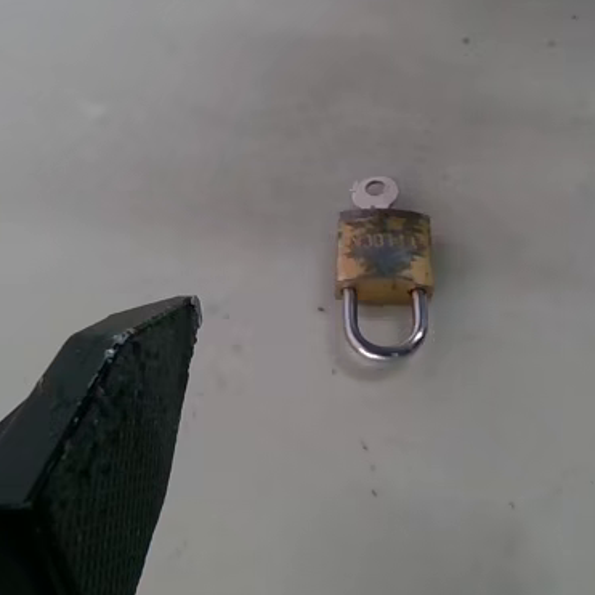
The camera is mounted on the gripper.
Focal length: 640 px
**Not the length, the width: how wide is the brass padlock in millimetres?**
23 millimeters wide.

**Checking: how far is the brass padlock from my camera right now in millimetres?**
It's about 159 millimeters away.

